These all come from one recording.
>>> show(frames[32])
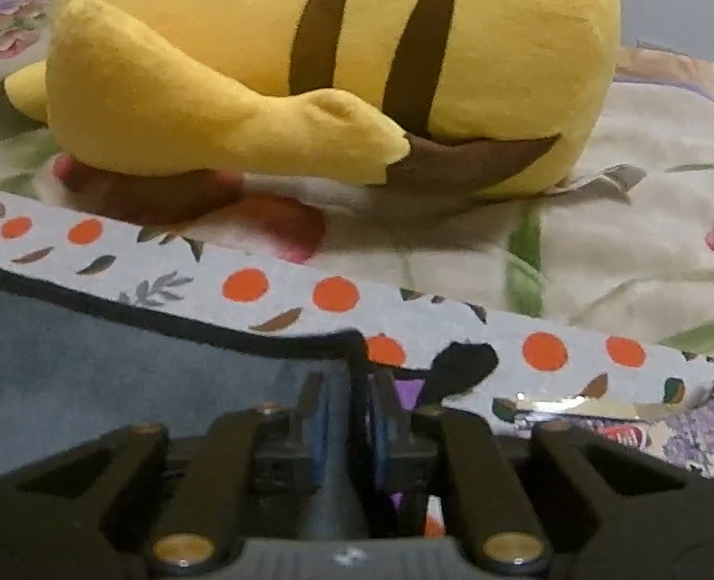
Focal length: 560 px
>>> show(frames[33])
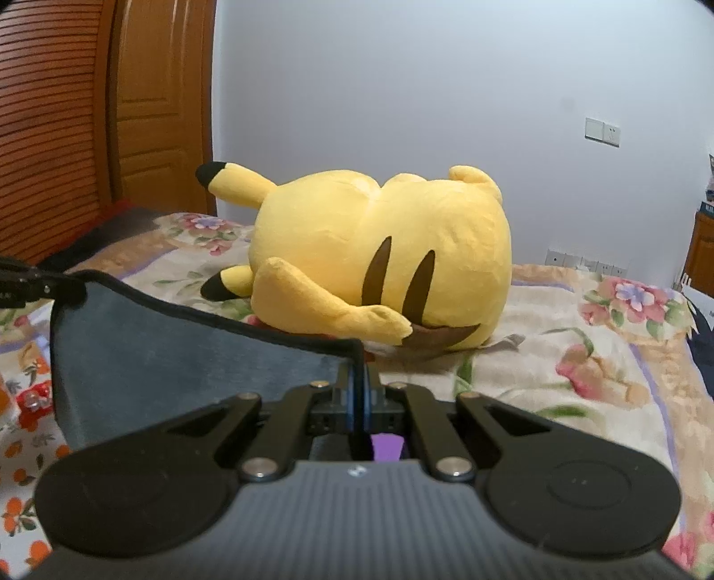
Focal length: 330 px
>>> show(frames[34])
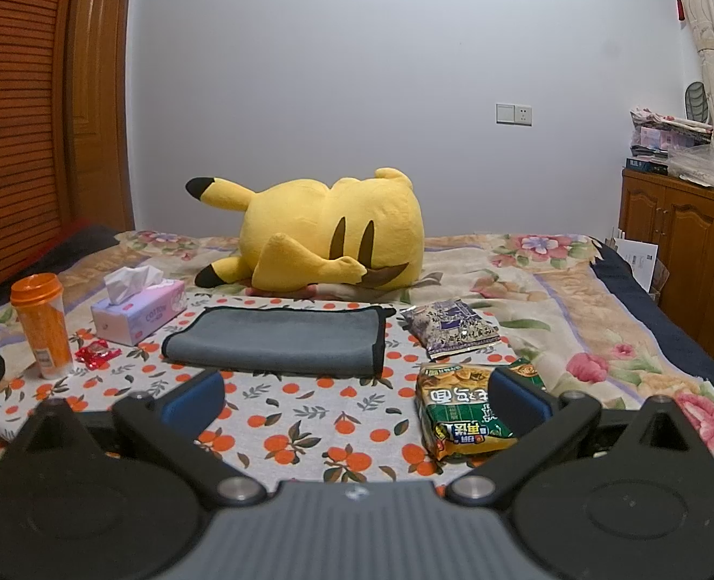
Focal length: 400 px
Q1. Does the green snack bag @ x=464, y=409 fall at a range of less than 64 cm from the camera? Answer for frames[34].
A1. Yes

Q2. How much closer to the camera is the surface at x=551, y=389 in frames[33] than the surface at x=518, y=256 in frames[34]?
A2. 62.5 cm

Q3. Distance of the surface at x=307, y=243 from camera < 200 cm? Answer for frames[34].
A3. Yes

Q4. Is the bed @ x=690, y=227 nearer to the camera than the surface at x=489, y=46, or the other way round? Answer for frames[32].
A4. The surface at x=489, y=46

